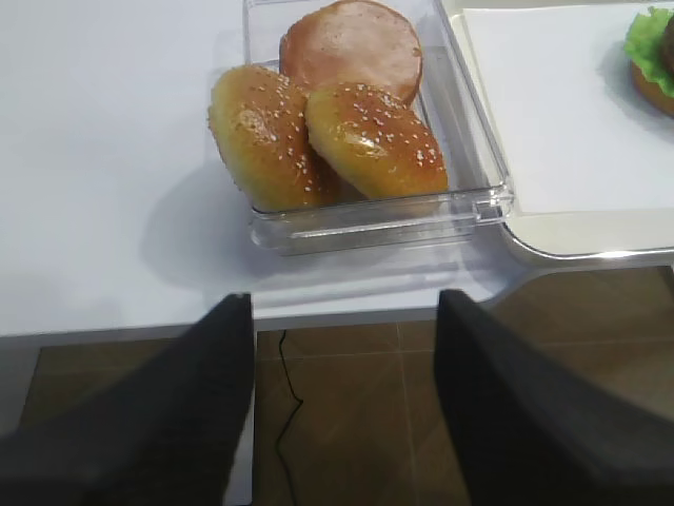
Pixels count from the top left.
<question>ok so the spot at x=651, y=287 and the spot at x=263, y=452, which one is further away from the camera in this shot
Reply in plain English.</question>
<answer>The more distant is the spot at x=651, y=287.</answer>
<question>What's the camera depth reading for the spot at x=467, y=94 in centimeters? Reply in plain English.</question>
<answer>Estimated at 32.5 centimetres.</answer>
<question>How far back from the lens is the spot at x=481, y=419 in centimeters? Reply in plain English.</question>
<answer>9.1 centimetres.</answer>
<question>Range to the spot at x=387, y=55 in centimeters? Reply in plain English.</question>
<answer>Maybe 34.4 centimetres.</answer>
<question>distance camera the spot at x=630, y=125
(Unit: centimeters) Reply in plain English.</question>
<answer>Roughly 35.9 centimetres.</answer>
